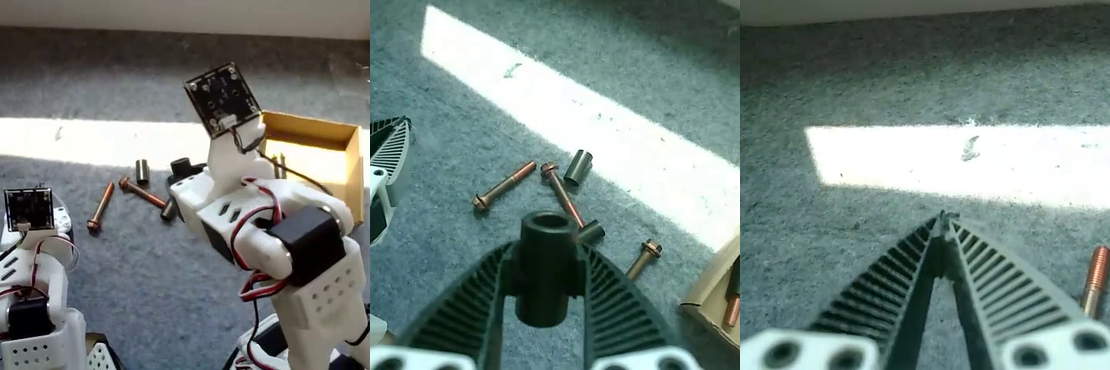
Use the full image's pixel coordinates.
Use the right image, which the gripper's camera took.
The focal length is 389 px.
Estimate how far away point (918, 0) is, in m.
0.449
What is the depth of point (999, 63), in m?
0.371
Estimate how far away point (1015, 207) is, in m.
0.257
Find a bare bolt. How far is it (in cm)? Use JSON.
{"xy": [1093, 270], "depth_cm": 21.3}
